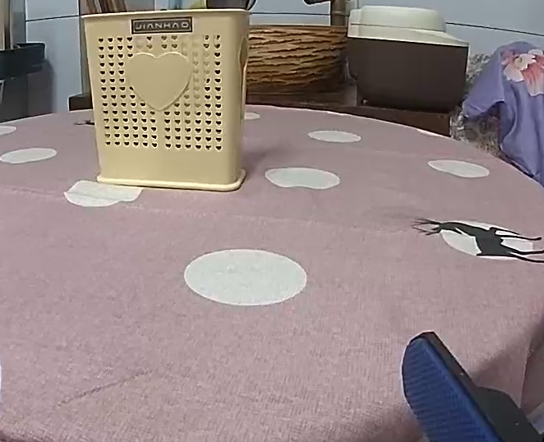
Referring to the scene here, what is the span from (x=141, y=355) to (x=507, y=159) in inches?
31.75

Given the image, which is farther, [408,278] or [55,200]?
[55,200]

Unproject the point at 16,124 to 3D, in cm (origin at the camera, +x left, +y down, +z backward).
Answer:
(40.2, -15.2, -72.0)

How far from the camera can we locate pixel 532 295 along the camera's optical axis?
278 mm

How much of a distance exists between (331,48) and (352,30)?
0.393 feet

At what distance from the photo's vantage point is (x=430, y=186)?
473 mm

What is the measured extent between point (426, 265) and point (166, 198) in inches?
8.61

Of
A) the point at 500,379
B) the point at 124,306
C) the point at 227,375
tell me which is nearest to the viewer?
the point at 227,375

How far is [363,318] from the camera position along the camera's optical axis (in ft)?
0.848

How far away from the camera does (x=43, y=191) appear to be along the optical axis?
0.422 meters

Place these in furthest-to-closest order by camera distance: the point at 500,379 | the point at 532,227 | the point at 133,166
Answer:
the point at 133,166 → the point at 532,227 → the point at 500,379

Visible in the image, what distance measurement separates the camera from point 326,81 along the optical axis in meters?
1.046

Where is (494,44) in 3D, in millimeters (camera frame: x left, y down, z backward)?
(-619, -463, -1225)

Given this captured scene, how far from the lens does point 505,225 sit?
1.255ft

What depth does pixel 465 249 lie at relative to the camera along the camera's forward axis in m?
0.339

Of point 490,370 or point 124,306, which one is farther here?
point 124,306

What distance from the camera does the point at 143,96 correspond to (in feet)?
1.357

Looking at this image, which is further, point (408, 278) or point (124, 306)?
point (408, 278)

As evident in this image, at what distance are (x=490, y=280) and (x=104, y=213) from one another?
0.285 m

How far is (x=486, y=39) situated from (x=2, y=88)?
121.1cm

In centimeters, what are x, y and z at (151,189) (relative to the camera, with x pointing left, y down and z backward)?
(10.5, -2.8, -43.5)

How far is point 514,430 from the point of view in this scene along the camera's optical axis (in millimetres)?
79

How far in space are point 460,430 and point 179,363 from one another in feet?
0.498
